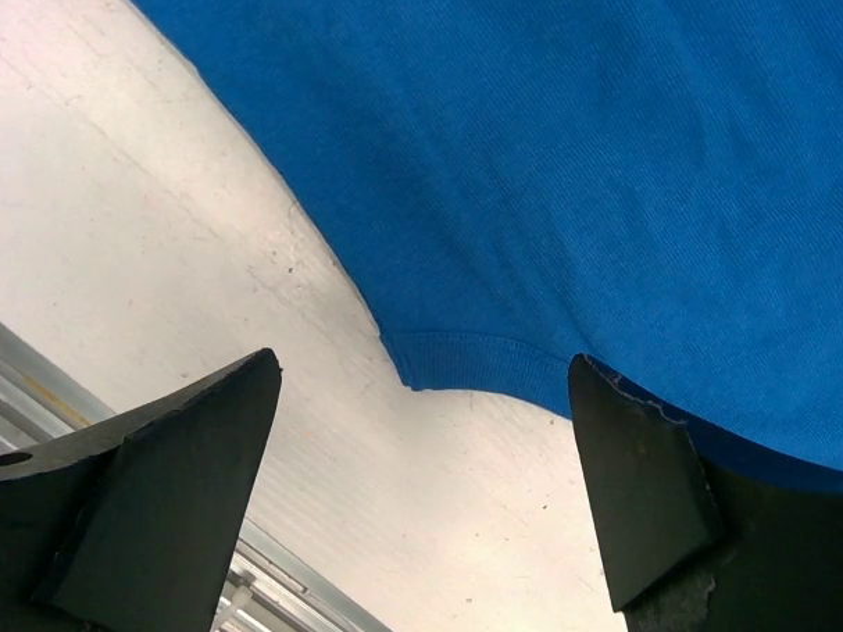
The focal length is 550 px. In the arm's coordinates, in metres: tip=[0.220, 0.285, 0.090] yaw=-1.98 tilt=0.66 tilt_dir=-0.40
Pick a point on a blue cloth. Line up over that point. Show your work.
Blue cloth: pixel (618, 163)
Where the gripper would land: (430, 307)
Error right in the picture ≈ 0.070 m
Error up in the picture ≈ 0.058 m
Picture right, in the arm's axes = (cos(yaw), sin(yaw)) = (cos(-1.98), sin(-1.98)) = (-0.398, -0.917)
Picture up, in the arm's axes = (-sin(yaw), cos(yaw)) = (0.917, -0.398)
Move = error right × picture right + error up × picture up = 0.070 × (-0.398, -0.917) + 0.058 × (0.917, -0.398) = (0.025, -0.087) m
Goal = tip + move = (0.220, 0.285) + (0.025, -0.087) = (0.245, 0.198) m
Length of the move = √(0.025² + (-0.087)²) = 0.091 m
Lined up to begin with (within 0.02 m)? 0.091 ≥ 0.02, so no
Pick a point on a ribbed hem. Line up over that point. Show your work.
Ribbed hem: pixel (477, 361)
Where the gripper would land: (430, 307)
Error right in the picture ≈ 0.018 m
Error up in the picture ≈ -0.023 m
Picture right, in the arm's axes = (cos(yaw), sin(yaw)) = (cos(-1.98), sin(-1.98)) = (-0.398, -0.917)
Picture up, in the arm's axes = (-sin(yaw), cos(yaw)) = (0.917, -0.398)
Move = error right × picture right + error up × picture up = 0.018 × (-0.398, -0.917) + (-0.023) × (0.917, -0.398) = (-0.028, -0.007) m
Goal = tip + move = (0.220, 0.285) + (-0.028, -0.007) = (0.192, 0.278) m
Length of the move = √((-0.028)² + (-0.007)²) = 0.029 m
Lined up to begin with (within 0.02 m)? 0.029 ≥ 0.02, so no
